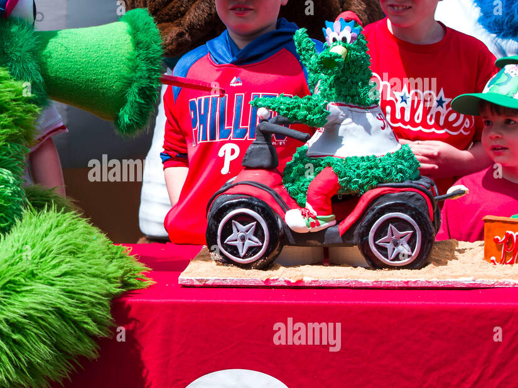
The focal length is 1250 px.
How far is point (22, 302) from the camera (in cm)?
187.0
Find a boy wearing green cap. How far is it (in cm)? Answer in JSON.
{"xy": [230, 79], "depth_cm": 259.1}
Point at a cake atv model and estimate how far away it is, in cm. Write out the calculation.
Location: (358, 218)
Edge pixels: (209, 204), (437, 226)
Size in the image = sqrt((437 - 209)^2 + (226 - 204)^2) = 229 px
Actual size: about 37.4 cm
Distance = focal length * actual size / size in the image = 1250 * 37.4 / 229 = 204.1 cm
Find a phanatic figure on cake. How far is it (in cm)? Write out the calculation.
Location: (341, 128)
Edge pixels: (333, 224), (342, 14)
Size in the image = sqrt((342 - 333)^2 + (224 - 14)^2) = 210 px
Actual size: about 34.8 cm
Distance = focal length * actual size / size in the image = 1250 * 34.8 / 210 = 207.1 cm
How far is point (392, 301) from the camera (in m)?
1.950
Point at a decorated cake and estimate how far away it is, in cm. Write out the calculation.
Location: (326, 170)
Edge pixels: (270, 266), (358, 21)
Size in the image = sqrt((358 - 270)^2 + (266 - 21)^2) = 260 px
Actual size: about 42.8 cm
Distance = focal length * actual size / size in the image = 1250 * 42.8 / 260 = 205.8 cm
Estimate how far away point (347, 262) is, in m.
2.114
